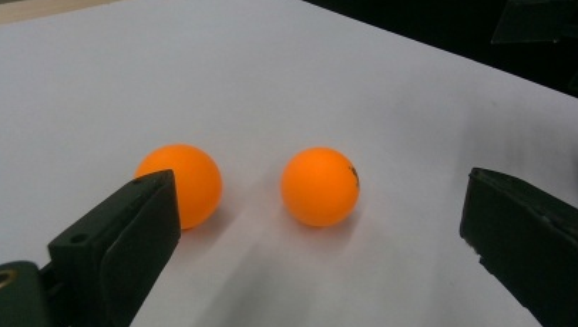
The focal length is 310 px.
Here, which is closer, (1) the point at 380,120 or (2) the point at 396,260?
(2) the point at 396,260

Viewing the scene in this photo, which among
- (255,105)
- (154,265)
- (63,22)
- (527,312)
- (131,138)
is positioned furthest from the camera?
(63,22)

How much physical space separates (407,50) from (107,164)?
1.053 ft

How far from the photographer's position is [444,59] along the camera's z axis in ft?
1.132

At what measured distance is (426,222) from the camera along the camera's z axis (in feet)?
0.587

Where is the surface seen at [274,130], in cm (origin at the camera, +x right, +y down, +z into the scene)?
(-1.0, -2.3, 21.6)

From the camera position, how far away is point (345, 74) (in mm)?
287

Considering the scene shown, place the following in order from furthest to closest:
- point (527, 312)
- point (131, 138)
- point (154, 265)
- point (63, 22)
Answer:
1. point (63, 22)
2. point (131, 138)
3. point (527, 312)
4. point (154, 265)

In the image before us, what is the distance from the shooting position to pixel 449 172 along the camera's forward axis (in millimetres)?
212

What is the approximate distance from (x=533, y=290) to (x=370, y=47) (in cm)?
31.8

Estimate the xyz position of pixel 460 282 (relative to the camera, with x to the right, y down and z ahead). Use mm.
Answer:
(87, 60, 155)

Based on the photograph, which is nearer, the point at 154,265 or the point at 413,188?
the point at 154,265

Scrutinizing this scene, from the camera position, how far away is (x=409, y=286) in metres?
0.150

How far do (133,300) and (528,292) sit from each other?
0.083m

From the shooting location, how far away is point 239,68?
10.52 inches

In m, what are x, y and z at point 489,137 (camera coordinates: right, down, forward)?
(0.163, -0.021, 0.250)

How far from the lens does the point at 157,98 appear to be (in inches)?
8.72

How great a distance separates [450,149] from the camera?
230 mm

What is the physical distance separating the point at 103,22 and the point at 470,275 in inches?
14.13

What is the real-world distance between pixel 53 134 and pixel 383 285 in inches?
8.11

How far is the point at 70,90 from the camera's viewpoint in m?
0.215

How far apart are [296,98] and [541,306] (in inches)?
8.16

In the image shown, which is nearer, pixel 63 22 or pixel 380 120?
pixel 380 120
